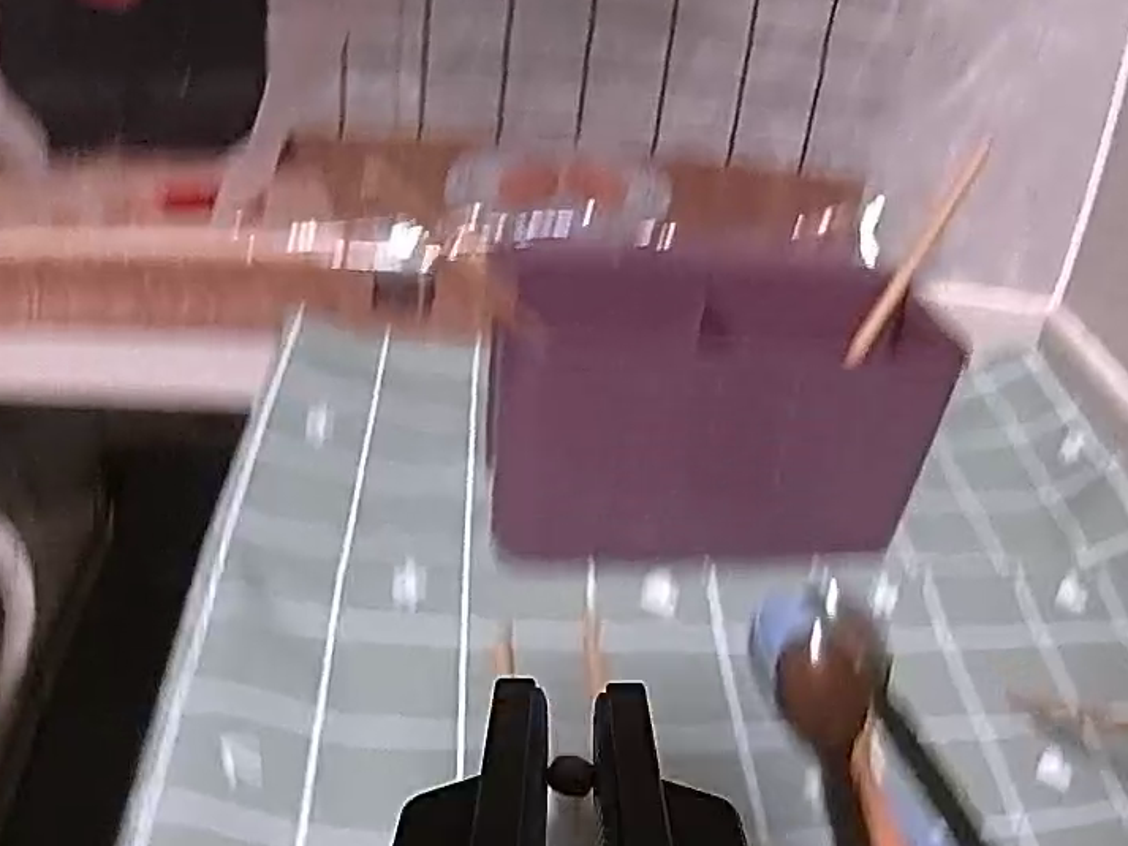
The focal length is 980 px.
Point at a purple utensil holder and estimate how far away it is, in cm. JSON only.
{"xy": [677, 407], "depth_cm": 35.7}
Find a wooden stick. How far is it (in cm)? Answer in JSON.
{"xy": [878, 315], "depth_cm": 41.5}
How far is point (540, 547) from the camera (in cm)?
39.3
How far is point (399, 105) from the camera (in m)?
0.47
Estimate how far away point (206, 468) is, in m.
0.42
